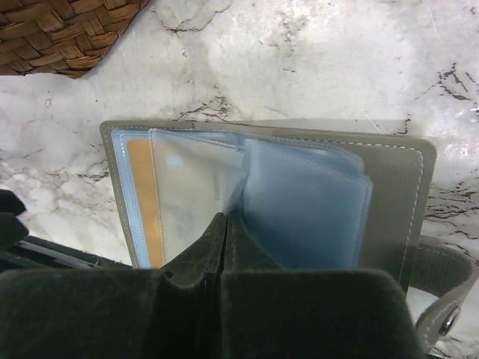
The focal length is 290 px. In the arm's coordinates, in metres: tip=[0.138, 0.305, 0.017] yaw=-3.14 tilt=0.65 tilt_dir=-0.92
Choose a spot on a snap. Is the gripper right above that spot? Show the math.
Snap: pixel (449, 322)
Going straight down, the gripper lands at: (235, 214)
Offset right in the picture: about 0.099 m
Offset up in the picture: about -0.024 m
Picture right, in the arm's axes = (cos(yaw), sin(yaw)) = (cos(-3.14), sin(-3.14)) = (-1.000, -0.002)
Picture up, in the arm's axes = (-sin(yaw), cos(yaw)) = (0.002, -1.000)
Move = offset right * picture right + offset up * picture up = 0.099 * (-1.000, -0.002) + (-0.024) * (0.002, -1.000) = (-0.099, 0.024) m
Goal = tip + move = (0.138, 0.305) + (-0.099, 0.024) = (0.039, 0.329) m
Distance to move = sqrt((-0.099)^2 + 0.024^2) = 0.102 m
Lined up (within 0.02 m)? 0.102 >= 0.02, so no
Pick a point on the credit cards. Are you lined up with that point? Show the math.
Credit cards: pixel (188, 203)
Going straight down, the gripper lands at: (235, 214)
Offset right in the picture: about -0.025 m
Offset up in the picture: about 0.004 m
Picture right, in the arm's axes = (cos(yaw), sin(yaw)) = (cos(-3.14), sin(-3.14)) = (-1.000, -0.002)
Picture up, in the arm's axes = (-sin(yaw), cos(yaw)) = (0.002, -1.000)
Move = offset right * picture right + offset up * picture up = -0.025 * (-1.000, -0.002) + 0.004 * (0.002, -1.000) = (0.025, -0.004) m
Goal = tip + move = (0.138, 0.305) + (0.025, -0.004) = (0.163, 0.301) m
Distance to move = sqrt(0.025^2 + (-0.004)^2) = 0.025 m
Lined up (within 0.02 m)? 0.025 >= 0.02, so no
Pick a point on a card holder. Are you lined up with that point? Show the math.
Card holder: pixel (404, 188)
Going straight down, the gripper lands at: (235, 214)
Offset right in the picture: about 0.074 m
Offset up in the picture: about 0.029 m
Picture right, in the arm's axes = (cos(yaw), sin(yaw)) = (cos(-3.14), sin(-3.14)) = (-1.000, -0.002)
Picture up, in the arm's axes = (-sin(yaw), cos(yaw)) = (0.002, -1.000)
Move = offset right * picture right + offset up * picture up = 0.074 * (-1.000, -0.002) + 0.029 * (0.002, -1.000) = (-0.074, -0.029) m
Goal = tip + move = (0.138, 0.305) + (-0.074, -0.029) = (0.064, 0.276) m
Distance to move = sqrt((-0.074)^2 + (-0.029)^2) = 0.079 m
Lined up (within 0.02 m)? 0.079 >= 0.02, so no
